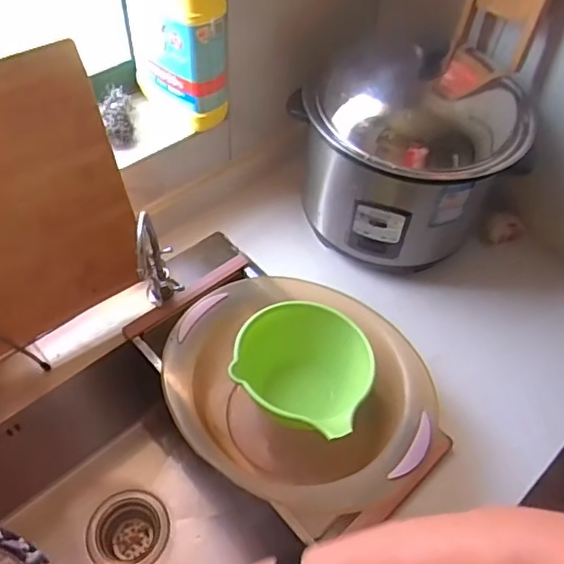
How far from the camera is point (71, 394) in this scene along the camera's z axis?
0.865 metres

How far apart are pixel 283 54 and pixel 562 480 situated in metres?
1.052

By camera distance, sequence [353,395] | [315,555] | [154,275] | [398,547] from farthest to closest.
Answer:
[154,275] > [353,395] > [315,555] > [398,547]

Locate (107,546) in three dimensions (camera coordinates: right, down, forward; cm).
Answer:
(-25.9, 39.3, 83.0)

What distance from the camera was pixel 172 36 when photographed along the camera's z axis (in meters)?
0.679

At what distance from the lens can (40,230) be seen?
604 mm

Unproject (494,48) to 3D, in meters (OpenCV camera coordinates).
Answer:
(0.294, -0.323, 0.773)

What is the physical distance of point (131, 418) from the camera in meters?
0.900

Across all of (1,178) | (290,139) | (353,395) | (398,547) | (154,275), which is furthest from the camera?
(290,139)

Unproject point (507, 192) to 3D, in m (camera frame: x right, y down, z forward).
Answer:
(0.311, -0.123, 0.771)

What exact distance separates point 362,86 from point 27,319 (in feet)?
1.591

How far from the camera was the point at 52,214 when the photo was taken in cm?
60.4

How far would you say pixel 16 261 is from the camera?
0.604 m

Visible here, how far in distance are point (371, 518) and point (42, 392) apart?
1.393 feet

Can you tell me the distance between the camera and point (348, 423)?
1.912ft

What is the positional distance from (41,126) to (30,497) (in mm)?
549

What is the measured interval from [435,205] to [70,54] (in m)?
0.448

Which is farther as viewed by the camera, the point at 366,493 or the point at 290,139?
the point at 290,139

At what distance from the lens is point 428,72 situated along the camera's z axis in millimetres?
672

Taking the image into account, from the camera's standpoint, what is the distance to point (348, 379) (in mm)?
657

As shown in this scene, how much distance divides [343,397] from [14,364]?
40.6 centimetres

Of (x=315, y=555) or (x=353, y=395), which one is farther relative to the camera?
(x=353, y=395)
